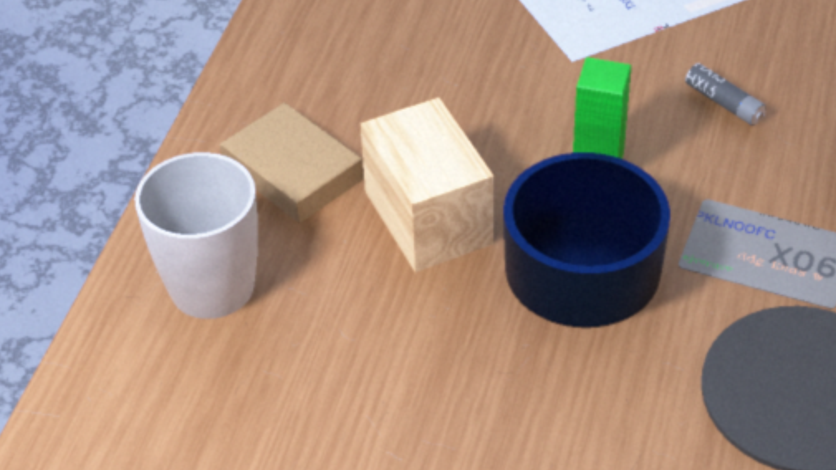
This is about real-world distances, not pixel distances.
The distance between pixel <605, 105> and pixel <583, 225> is 6.7 cm.
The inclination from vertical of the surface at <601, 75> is 90°.
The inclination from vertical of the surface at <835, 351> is 90°.
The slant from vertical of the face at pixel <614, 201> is 2°.
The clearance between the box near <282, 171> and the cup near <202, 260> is 3.7 cm.
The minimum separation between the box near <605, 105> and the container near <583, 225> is 2.2 cm.
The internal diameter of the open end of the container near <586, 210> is 7.6 cm.
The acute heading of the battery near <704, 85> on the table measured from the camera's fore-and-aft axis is 41°.
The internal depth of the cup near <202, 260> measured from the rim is 6.7 cm.
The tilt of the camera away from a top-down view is 43°.
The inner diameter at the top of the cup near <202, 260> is 5.5 cm.
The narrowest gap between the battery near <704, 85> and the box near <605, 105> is 6.6 cm.
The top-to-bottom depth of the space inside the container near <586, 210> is 4.1 cm.
